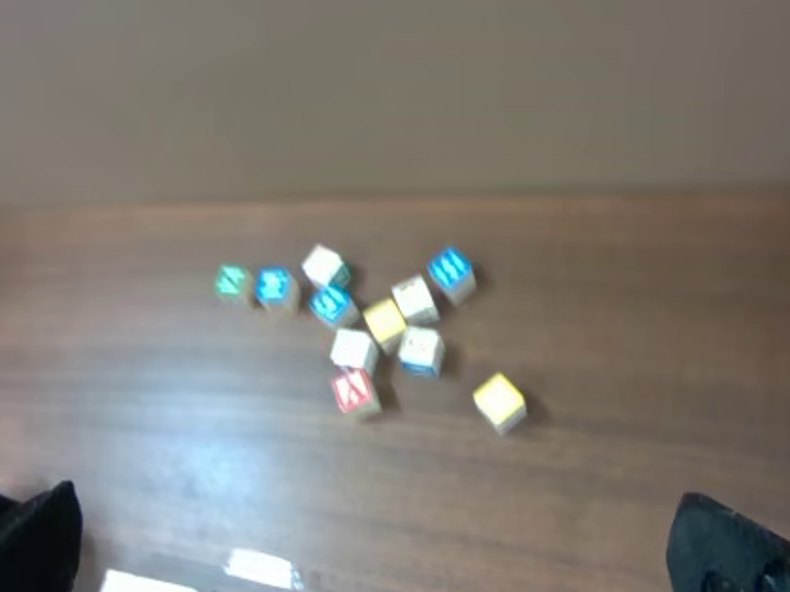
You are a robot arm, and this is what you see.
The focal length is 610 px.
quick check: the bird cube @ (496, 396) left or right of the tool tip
right
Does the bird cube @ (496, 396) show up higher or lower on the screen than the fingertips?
higher
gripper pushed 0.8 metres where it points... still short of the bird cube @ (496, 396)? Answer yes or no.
no
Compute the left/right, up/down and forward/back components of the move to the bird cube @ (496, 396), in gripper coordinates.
right by 0.096 metres, down by 0.208 metres, forward by 0.346 metres
